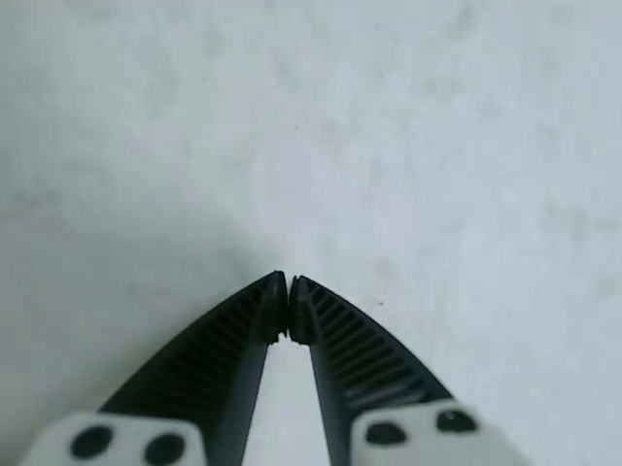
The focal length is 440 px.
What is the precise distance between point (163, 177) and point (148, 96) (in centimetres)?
2.7

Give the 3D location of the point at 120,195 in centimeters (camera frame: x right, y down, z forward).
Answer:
(-6.5, -1.2, 14.4)

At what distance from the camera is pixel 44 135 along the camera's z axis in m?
0.139

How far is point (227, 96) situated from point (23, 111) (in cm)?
6.4

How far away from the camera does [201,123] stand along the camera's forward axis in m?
0.151

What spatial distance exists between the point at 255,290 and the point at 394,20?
120 millimetres

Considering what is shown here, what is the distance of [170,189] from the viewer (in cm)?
14.8

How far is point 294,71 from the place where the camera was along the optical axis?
161 mm

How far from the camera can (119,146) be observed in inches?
5.69

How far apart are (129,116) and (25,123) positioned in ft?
0.101

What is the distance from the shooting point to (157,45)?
0.148 metres

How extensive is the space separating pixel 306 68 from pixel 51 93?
0.085 meters

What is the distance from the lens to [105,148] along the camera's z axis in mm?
144

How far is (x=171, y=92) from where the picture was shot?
0.487ft

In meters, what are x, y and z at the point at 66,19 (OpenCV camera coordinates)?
(-0.081, -0.069, 0.141)

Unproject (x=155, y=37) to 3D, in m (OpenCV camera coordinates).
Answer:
(-0.055, -0.066, 0.148)

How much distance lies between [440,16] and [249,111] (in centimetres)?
8.8

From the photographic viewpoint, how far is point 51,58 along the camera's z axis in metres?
0.140
